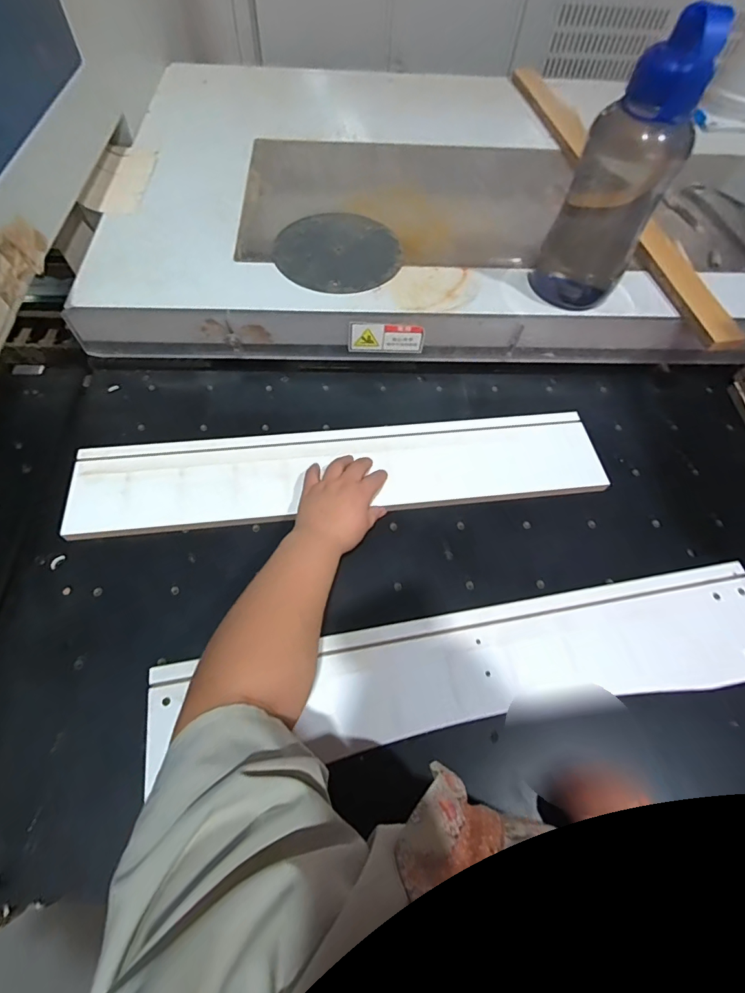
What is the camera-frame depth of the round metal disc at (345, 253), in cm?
64.2
